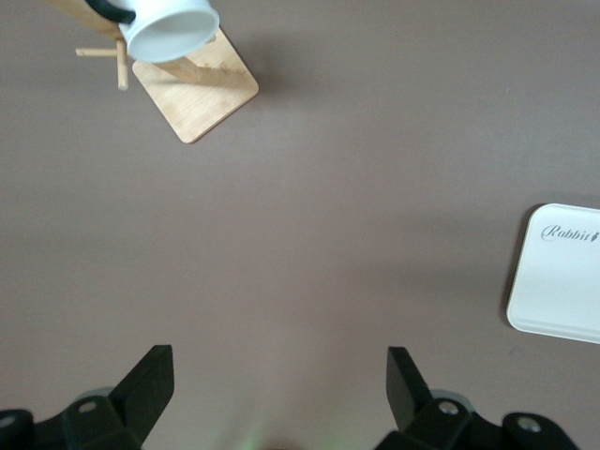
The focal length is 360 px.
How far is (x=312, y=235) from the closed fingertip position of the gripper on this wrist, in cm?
47.1

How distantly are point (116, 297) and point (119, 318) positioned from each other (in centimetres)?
4.1

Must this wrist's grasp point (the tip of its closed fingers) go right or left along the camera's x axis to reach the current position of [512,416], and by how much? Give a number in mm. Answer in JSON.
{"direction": "right", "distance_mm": 70}

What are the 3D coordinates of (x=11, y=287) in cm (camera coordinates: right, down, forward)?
(-56.8, 11.4, 70.2)

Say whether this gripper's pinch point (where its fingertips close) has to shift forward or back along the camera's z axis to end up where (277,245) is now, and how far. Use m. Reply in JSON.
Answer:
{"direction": "forward", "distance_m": 0.476}

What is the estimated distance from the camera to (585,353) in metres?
0.62

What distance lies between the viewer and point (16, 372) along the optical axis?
0.73m

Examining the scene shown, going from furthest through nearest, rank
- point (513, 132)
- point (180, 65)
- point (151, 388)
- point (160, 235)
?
point (160, 235) > point (513, 132) > point (180, 65) > point (151, 388)

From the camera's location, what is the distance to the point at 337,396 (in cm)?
67.6

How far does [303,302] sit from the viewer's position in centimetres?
65.2

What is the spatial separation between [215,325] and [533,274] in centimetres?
56.4

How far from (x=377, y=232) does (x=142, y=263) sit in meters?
0.43

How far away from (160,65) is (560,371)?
0.81m

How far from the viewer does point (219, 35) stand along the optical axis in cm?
58.6

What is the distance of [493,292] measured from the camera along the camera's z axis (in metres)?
0.62

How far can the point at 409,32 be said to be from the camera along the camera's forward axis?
0.57 metres

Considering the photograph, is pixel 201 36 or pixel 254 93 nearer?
pixel 201 36

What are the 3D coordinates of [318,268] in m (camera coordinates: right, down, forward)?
(0.027, 0.070, 0.640)

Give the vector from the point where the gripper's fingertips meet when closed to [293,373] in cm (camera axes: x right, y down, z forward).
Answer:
(-0.7, 20.8, 51.2)

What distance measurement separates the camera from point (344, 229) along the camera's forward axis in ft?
2.05

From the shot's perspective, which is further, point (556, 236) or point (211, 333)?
point (211, 333)

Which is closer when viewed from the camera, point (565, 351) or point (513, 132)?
point (513, 132)

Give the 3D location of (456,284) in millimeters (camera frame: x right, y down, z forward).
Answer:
(263, 95, 622)

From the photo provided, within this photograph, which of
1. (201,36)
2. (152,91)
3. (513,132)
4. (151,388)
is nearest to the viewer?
(151,388)

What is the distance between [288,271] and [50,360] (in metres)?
0.52

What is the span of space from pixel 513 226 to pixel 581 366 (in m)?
0.28

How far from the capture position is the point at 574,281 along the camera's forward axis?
0.60 metres
